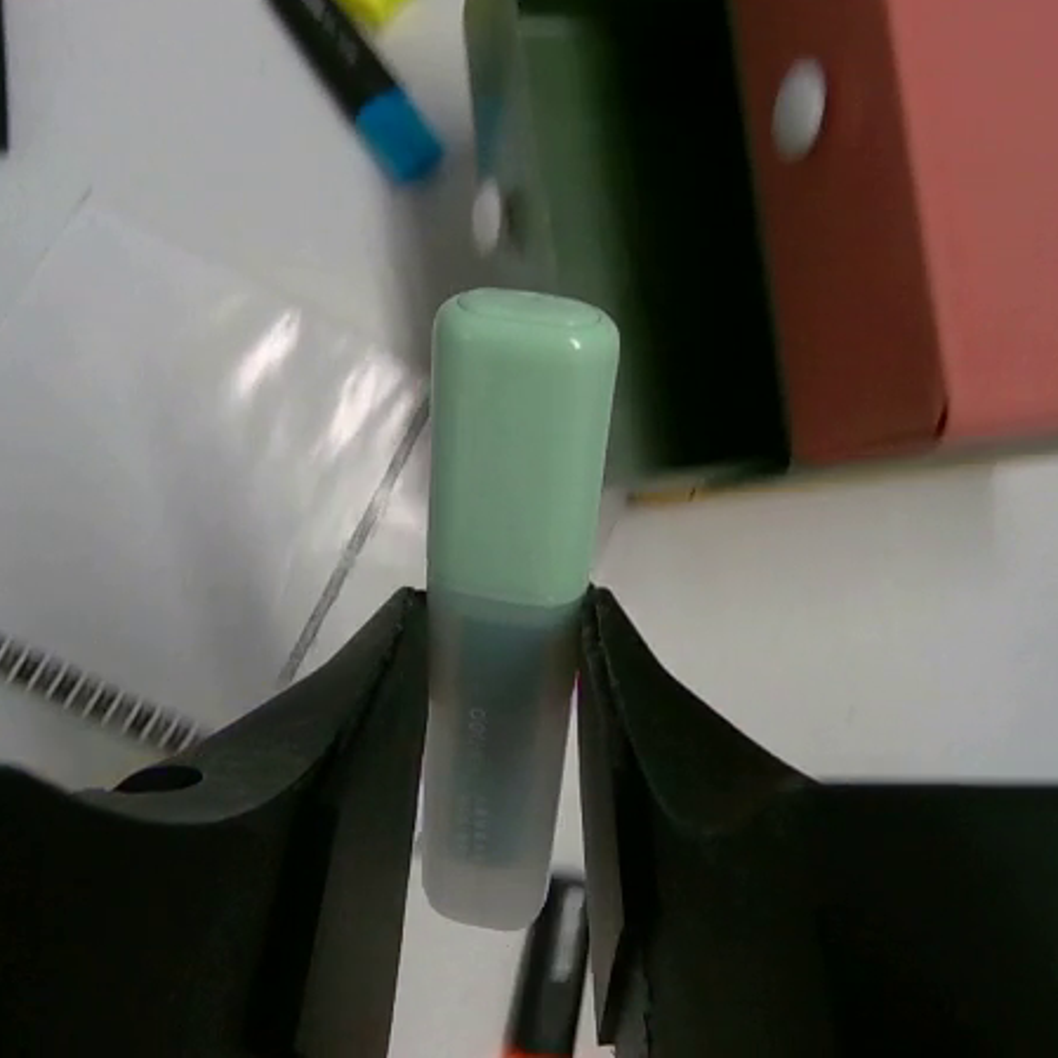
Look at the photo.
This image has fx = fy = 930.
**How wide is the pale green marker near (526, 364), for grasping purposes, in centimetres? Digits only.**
2

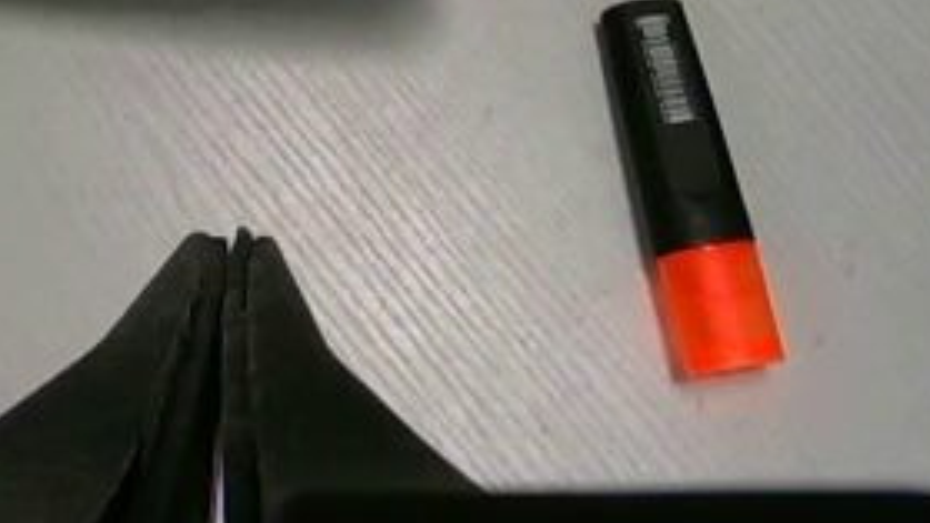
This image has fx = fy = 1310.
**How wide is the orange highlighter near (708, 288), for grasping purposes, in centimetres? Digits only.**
3

